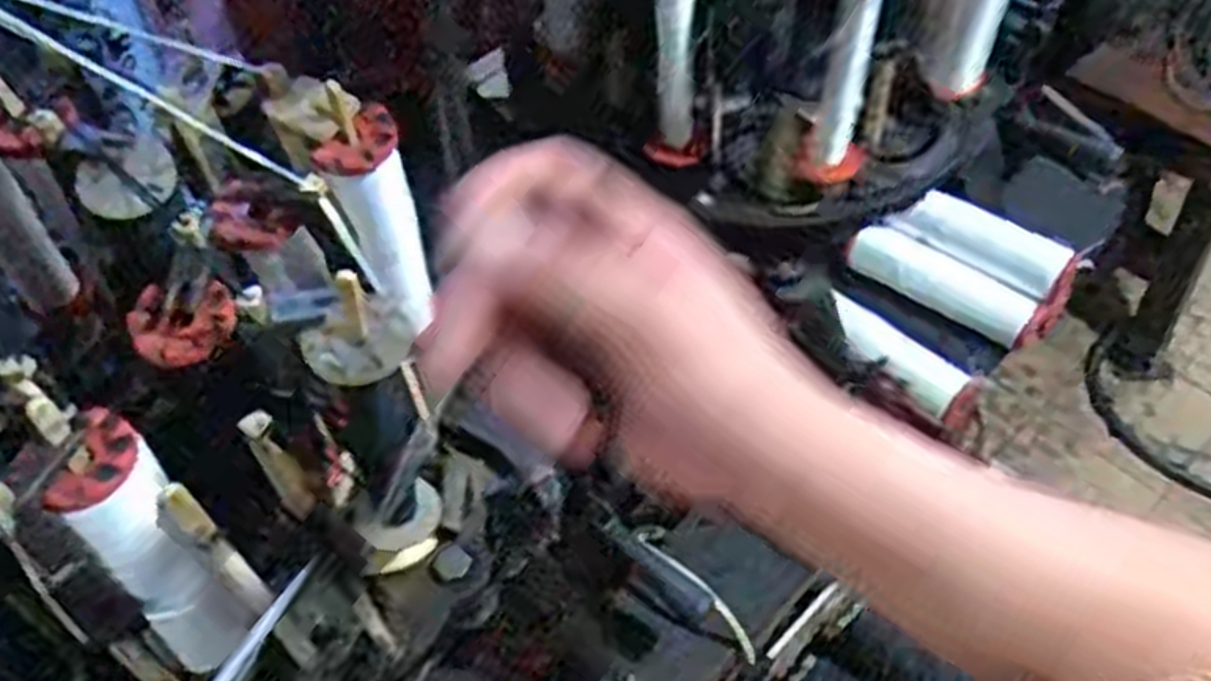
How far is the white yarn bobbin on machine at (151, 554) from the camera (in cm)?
45.0
